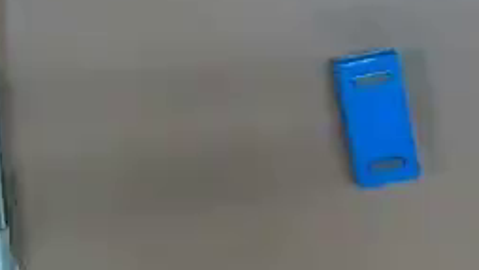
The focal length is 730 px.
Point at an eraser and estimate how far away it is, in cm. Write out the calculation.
Position in the image: (376, 121)
Opposite edges: (365, 54), (388, 184)
Size in the image = sqrt((388 - 365)^2 + (184 - 54)^2) = 132 px
Physical size ≈ 11.0 cm
Distance = focal length * physical size / size in the image = 730 * 11.0 / 132 = 60.8 cm
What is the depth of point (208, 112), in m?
0.63
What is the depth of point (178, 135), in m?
0.63
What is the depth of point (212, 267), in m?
0.65
